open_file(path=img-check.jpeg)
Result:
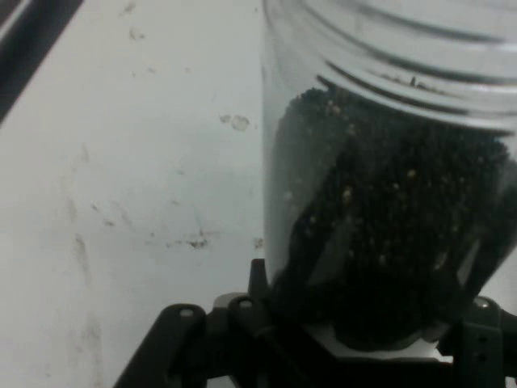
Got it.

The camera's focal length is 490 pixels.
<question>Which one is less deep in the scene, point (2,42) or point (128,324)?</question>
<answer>It's point (128,324).</answer>
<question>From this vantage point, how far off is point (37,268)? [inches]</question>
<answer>The depth is 10.5 inches.</answer>
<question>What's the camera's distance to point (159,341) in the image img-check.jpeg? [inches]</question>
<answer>It's 4.5 inches away.</answer>
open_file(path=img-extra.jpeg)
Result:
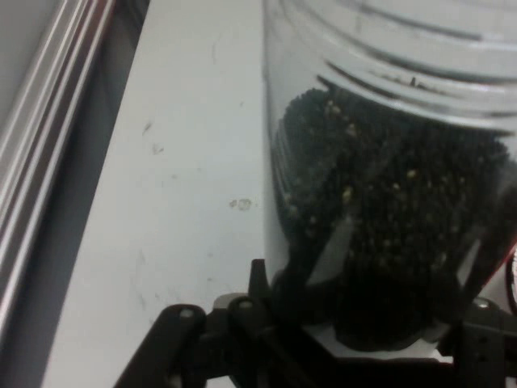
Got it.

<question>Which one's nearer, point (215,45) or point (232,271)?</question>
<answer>I'd say point (232,271).</answer>
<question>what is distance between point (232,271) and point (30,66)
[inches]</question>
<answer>It comes to 18.5 inches.</answer>
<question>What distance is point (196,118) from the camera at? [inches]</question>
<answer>That's 20.3 inches.</answer>
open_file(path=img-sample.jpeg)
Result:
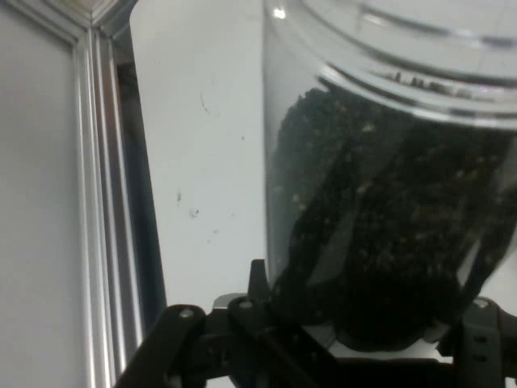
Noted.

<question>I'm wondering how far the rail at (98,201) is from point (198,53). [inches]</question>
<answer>About 10.6 inches apart.</answer>
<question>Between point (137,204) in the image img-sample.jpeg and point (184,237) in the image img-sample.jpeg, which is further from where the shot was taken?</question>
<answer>Point (137,204) in the image img-sample.jpeg, it's more distant.</answer>
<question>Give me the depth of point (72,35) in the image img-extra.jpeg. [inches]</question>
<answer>28.6 inches, roughly.</answer>
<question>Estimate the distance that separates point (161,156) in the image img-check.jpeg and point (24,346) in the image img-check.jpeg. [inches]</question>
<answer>5.2 inches</answer>
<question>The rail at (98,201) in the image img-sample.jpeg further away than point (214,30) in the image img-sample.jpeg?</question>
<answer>Yep.</answer>
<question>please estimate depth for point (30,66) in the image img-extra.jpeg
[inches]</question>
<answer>It's 26.8 inches away.</answer>
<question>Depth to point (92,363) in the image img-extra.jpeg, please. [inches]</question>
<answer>I'd say 15.4 inches.</answer>
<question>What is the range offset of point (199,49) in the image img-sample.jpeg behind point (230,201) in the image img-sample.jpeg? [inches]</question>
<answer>Depth difference is 5.1 inches.</answer>
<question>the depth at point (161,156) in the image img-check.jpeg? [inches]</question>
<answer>Point (161,156) in the image img-check.jpeg sits about 12.3 inches away.</answer>
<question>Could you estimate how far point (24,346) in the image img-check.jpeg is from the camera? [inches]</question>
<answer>About 9.6 inches.</answer>
